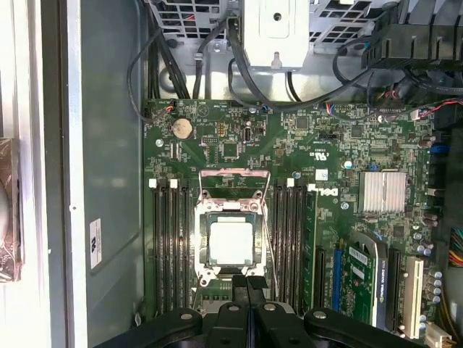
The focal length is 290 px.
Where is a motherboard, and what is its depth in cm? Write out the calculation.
Position in the image: (307, 199)
Edge pixels: (144, 215), (434, 222)
Apparent size = √((434 − 144)² + (222 − 215)²) = 290 px
True size ≈ 31.1 cm
Depth = focal length × true size ÷ apparent size = 290 × 31.1 ÷ 290 = 31.1 cm
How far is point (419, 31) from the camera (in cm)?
22.2
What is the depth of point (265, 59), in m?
0.213
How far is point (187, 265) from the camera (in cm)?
30.5
